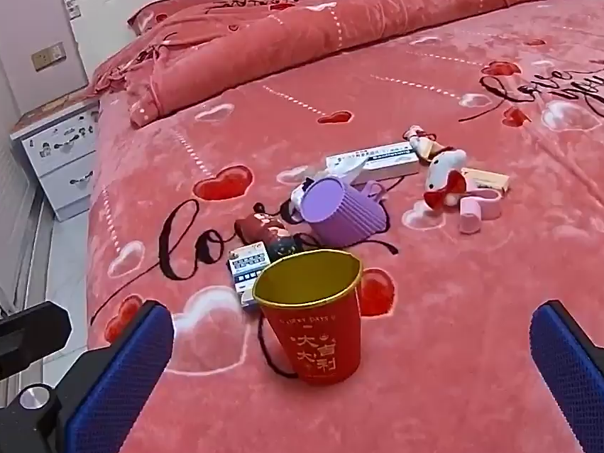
> Please state whether the purple ribbed cup at (341, 216) is down or up from the red paper cup at (326, 318) in the image frame.
up
> Quick check: is the red paper cup at (326, 318) less than 5.1 inches wide?
Yes.
> To get to the red paper cup at (326, 318), does the small plush cat toy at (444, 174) need to travel up or down in the frame?
down
> Using the red paper cup at (326, 318) as the baseline, is the small plush cat toy farther from the camera or closer to it?
farther
> Which side of the image would the small plush cat toy move toward on its way to the red paper cup at (326, 318), the left or the right?
left
